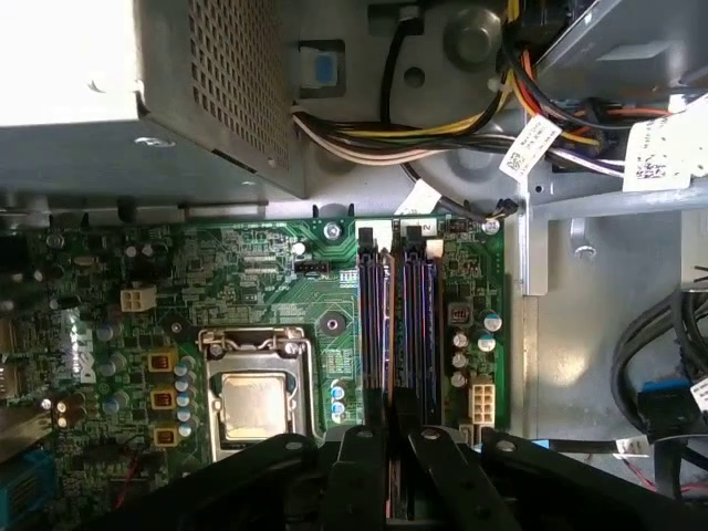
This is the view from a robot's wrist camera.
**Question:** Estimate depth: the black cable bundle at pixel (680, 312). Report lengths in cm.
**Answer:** 19.4 cm

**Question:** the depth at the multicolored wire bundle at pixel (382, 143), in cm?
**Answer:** 19.5 cm

